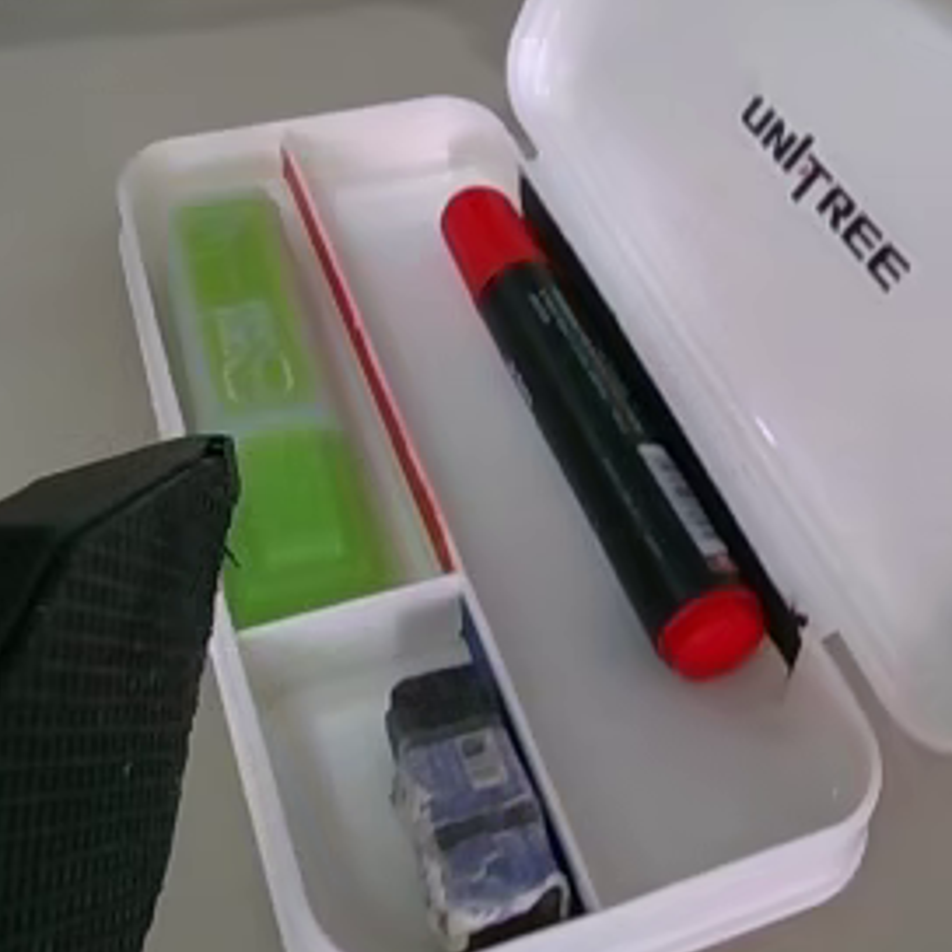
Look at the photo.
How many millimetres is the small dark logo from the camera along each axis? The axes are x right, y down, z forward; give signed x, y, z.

(33, -38, 238)

